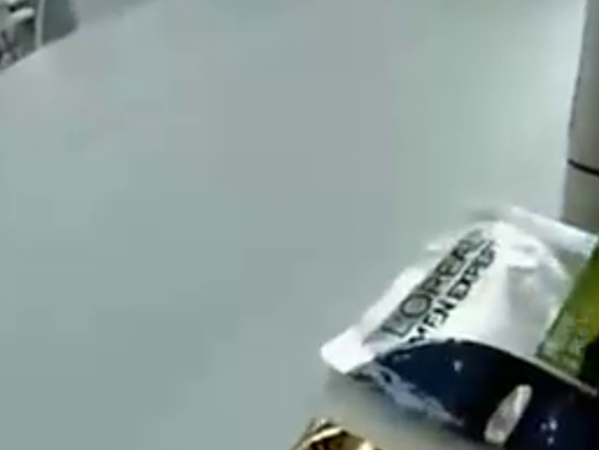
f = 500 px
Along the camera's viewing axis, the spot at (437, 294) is 7 inches out.
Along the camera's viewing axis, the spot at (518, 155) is 10 inches out.
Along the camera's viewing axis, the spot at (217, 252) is 9 inches out.
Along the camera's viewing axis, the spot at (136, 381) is 7 inches out.
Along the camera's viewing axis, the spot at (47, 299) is 9 inches out.
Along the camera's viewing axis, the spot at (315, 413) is 6 inches out.
